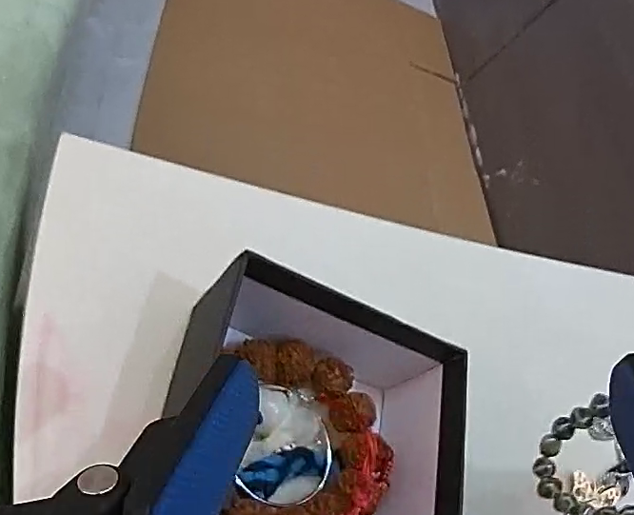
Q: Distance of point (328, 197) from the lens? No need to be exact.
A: 93 centimeters
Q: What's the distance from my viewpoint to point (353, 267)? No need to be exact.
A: 31 centimeters
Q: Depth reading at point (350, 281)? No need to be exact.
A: 30 centimeters
